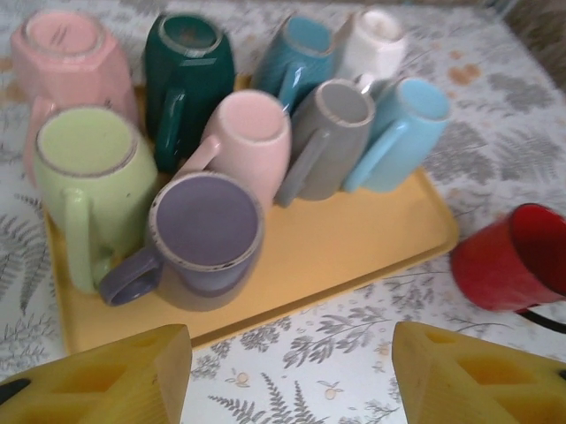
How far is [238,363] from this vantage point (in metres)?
0.273

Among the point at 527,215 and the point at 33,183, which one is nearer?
the point at 33,183

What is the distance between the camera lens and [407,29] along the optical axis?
564 millimetres

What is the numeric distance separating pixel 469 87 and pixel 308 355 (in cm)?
48.3

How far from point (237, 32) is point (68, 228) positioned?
356 mm

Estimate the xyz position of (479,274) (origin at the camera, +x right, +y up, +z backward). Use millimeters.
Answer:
(186, -59, -329)

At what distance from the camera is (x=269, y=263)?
315 millimetres

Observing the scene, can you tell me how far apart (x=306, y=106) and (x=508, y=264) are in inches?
8.74

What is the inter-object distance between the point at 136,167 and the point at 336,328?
0.694ft

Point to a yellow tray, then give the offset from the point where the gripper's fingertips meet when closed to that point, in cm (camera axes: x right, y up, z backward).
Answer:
(354, 238), offset (6.7, 0.8, -25.6)

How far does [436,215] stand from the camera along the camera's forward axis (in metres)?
0.391

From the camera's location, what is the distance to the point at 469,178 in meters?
0.438

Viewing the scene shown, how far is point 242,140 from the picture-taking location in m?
0.243

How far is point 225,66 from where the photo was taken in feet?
0.917

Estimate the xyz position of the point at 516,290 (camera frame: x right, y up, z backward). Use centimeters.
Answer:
(20.3, -6.8, -30.0)

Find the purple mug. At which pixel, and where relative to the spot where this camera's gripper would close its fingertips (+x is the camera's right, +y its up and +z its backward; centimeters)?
[205,231], offset (-5.3, 2.2, -12.8)

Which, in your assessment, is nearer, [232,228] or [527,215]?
[232,228]

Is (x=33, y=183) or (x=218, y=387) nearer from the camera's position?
(x=218, y=387)

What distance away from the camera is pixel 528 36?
0.687m
